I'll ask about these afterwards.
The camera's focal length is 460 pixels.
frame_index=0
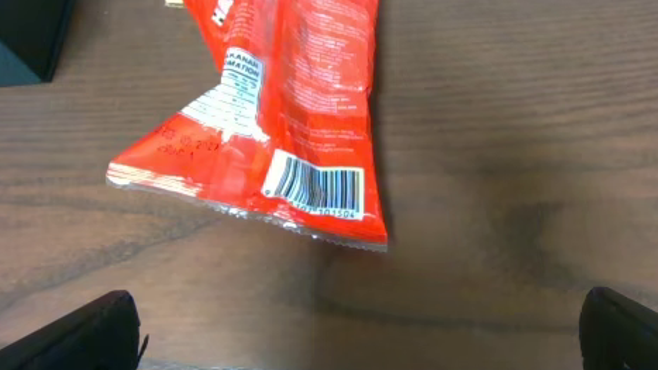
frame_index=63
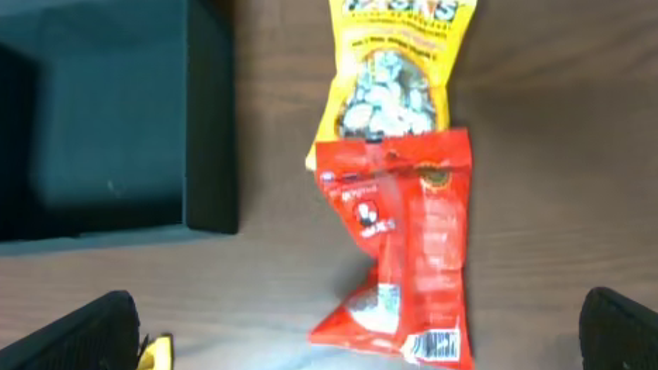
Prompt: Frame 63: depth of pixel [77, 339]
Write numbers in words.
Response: eighty-two millimetres

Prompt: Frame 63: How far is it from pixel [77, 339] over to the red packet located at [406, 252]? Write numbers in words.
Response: two hundred thirty-two millimetres

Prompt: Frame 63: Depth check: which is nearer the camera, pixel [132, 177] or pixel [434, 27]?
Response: pixel [434, 27]

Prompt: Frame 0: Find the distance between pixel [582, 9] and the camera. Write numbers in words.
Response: two hundred fifty-one millimetres

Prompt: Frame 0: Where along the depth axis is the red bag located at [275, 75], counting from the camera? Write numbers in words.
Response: one hundred eighty-three millimetres

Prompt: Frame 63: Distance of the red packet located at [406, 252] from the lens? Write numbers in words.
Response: two hundred ninety-three millimetres

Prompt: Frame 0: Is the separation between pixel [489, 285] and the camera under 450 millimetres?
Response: yep

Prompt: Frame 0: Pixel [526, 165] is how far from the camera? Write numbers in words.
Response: two hundred fourteen millimetres

